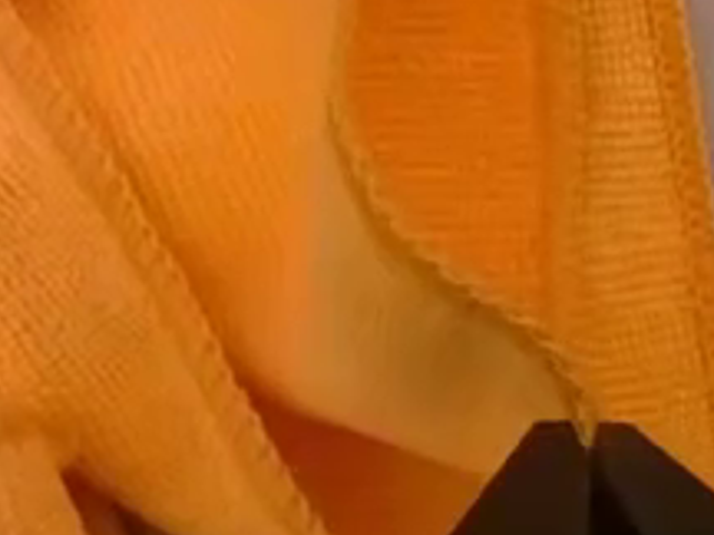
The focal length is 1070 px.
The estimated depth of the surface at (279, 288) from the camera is 0.139 m.
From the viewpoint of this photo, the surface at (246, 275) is 0.141 m away.
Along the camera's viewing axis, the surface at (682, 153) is 0.132 m out.
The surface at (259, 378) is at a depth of 0.141 m.
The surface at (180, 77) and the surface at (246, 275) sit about 0.028 m from each other.
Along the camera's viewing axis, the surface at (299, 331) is 0.137 m out.
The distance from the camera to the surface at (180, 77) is 0.145 m.
